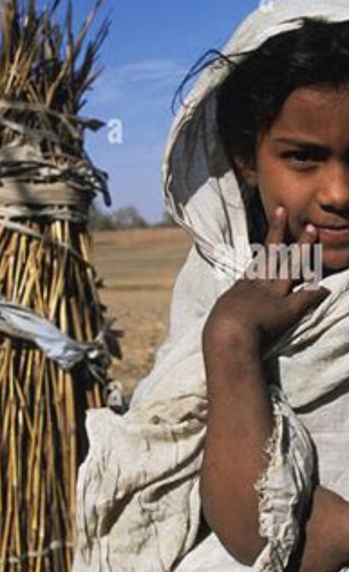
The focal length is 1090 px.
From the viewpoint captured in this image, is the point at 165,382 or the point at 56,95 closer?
the point at 165,382

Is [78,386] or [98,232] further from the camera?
[98,232]

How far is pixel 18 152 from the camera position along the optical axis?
384 centimetres

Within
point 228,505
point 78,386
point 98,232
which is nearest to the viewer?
point 228,505

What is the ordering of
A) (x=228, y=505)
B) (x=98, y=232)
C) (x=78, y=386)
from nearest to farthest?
(x=228, y=505), (x=78, y=386), (x=98, y=232)

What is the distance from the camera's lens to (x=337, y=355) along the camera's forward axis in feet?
5.74

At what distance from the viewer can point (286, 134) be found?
5.75 feet

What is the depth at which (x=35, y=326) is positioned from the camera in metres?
3.76

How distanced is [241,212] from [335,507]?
556 mm

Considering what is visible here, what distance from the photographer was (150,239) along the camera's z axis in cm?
3181

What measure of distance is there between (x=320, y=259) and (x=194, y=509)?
0.46m

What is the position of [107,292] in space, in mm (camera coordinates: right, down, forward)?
(-1081, 106, 17895)

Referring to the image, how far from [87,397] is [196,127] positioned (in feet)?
7.24

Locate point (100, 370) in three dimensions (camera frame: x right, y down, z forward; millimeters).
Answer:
(-266, 304, 3961)

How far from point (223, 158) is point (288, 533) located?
2.21ft

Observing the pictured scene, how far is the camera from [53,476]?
3.83 m

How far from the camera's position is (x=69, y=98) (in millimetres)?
4013

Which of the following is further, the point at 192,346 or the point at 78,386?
the point at 78,386

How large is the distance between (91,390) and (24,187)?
30.1 inches

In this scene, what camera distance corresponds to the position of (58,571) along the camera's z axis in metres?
3.86

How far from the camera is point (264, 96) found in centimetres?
180

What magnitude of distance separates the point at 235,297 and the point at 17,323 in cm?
214

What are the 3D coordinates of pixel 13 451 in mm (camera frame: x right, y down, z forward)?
(-545, 564, 3752)
